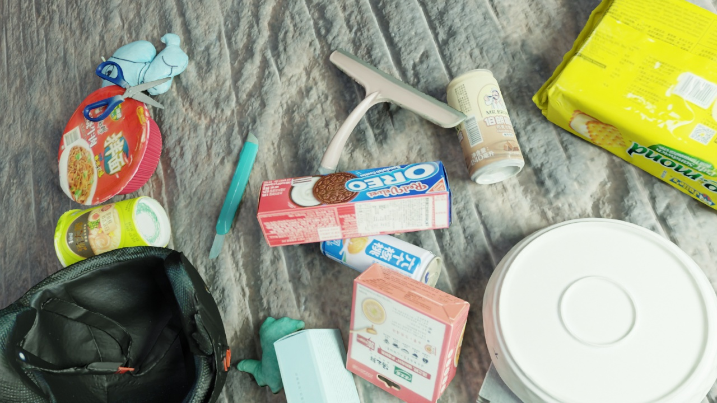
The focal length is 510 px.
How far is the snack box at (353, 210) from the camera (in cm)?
56.9
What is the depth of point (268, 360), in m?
0.620
